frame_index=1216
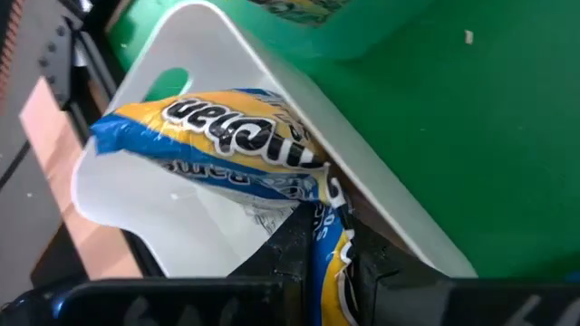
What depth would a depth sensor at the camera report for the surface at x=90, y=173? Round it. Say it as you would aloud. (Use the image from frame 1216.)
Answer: sixteen centimetres
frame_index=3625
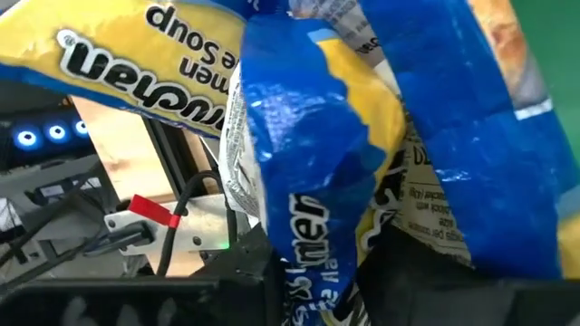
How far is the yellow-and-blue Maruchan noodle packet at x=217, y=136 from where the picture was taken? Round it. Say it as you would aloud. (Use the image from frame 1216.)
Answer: nine centimetres
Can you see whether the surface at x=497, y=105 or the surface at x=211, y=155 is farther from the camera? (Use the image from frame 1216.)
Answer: the surface at x=497, y=105
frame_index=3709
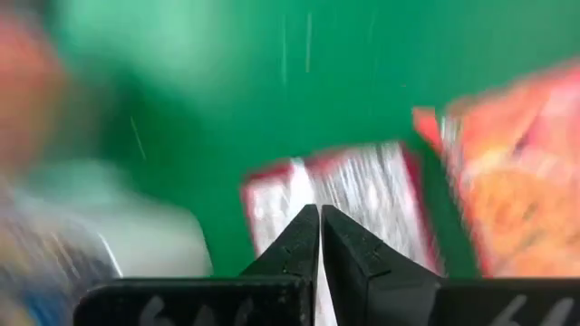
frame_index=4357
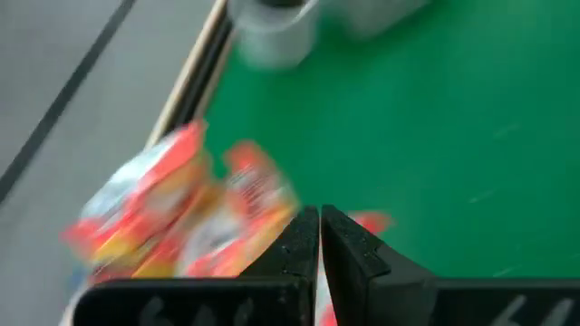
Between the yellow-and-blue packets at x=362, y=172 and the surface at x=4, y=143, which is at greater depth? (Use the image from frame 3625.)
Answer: the surface at x=4, y=143
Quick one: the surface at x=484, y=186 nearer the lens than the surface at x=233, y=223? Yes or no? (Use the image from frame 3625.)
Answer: yes
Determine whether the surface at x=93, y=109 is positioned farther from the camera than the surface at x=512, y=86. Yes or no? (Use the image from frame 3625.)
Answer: yes
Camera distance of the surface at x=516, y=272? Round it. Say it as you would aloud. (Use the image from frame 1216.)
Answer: fourteen centimetres
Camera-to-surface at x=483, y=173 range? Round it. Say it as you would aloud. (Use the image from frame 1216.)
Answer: fifteen centimetres
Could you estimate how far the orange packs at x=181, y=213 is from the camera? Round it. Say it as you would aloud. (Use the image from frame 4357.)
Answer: twenty-one centimetres
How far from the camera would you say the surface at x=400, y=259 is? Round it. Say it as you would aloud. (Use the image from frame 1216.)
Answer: six centimetres
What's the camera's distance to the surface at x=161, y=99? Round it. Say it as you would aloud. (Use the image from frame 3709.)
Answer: twenty-four centimetres
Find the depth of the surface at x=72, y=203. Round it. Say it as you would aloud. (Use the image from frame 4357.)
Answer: one hundred twenty-five centimetres
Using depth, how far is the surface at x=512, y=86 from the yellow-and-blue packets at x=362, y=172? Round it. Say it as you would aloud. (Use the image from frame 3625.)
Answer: three centimetres
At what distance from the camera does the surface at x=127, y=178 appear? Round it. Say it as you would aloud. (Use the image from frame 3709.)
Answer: twenty-six centimetres
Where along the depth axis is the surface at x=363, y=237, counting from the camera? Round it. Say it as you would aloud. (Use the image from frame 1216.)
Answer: eight centimetres
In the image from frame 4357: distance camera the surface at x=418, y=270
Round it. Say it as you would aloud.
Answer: six centimetres
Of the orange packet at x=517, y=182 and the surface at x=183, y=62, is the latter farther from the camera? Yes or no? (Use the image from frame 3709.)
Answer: yes
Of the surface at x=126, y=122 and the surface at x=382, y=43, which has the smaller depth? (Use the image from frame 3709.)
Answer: the surface at x=382, y=43
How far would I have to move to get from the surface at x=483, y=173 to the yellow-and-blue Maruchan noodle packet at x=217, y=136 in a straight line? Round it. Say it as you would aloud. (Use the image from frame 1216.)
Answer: thirteen centimetres
